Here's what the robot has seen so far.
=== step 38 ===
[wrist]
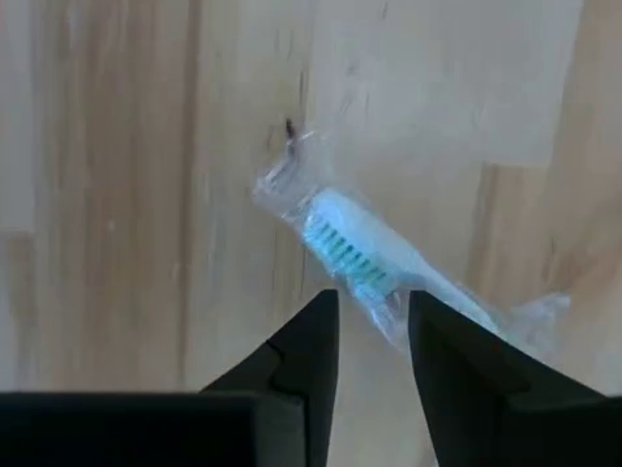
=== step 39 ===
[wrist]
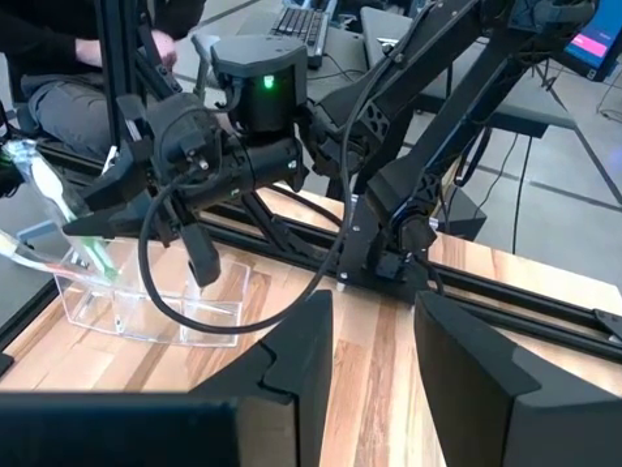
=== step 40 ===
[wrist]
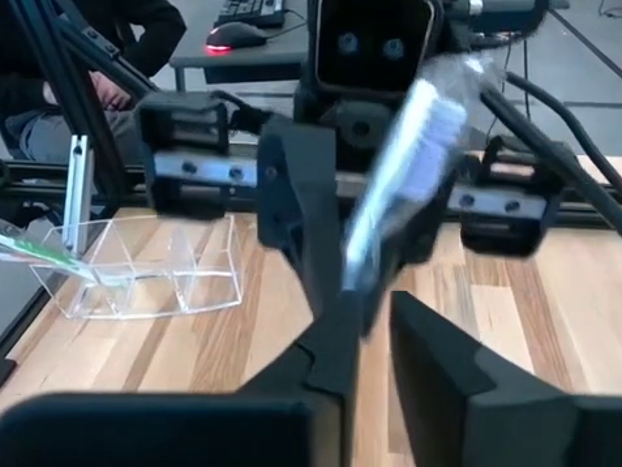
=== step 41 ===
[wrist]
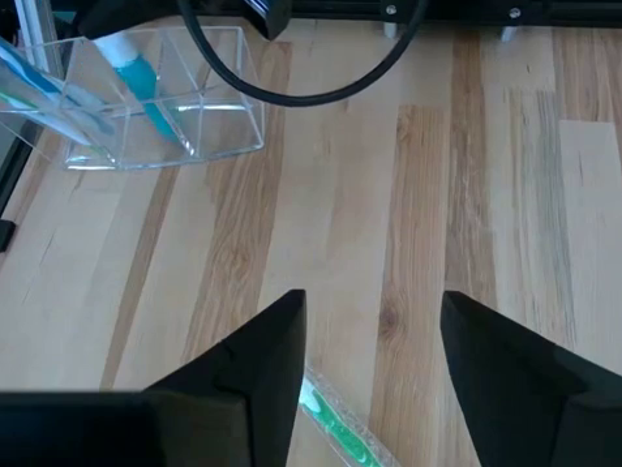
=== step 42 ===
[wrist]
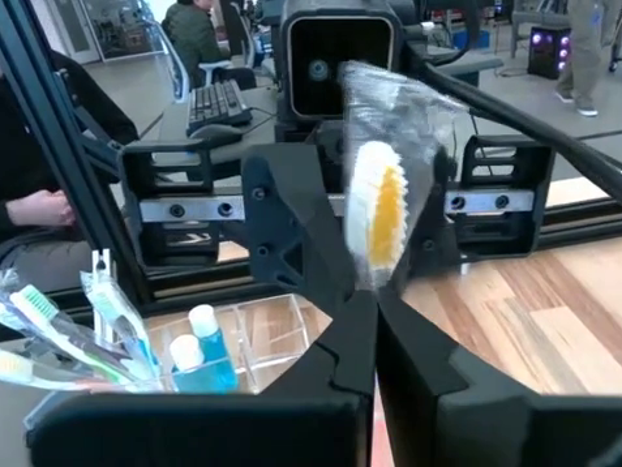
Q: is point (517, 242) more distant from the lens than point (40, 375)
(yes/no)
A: no
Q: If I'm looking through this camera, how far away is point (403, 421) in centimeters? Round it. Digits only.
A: 8
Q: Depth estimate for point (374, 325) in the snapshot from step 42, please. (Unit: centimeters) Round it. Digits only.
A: 8
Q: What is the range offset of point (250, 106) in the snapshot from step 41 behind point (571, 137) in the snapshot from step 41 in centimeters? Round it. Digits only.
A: 5
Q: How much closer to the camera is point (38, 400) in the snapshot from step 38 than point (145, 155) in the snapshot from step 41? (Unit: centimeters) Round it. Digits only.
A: 33
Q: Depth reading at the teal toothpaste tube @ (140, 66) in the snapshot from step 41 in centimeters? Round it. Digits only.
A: 31
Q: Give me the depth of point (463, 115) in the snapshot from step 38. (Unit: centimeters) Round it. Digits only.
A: 11
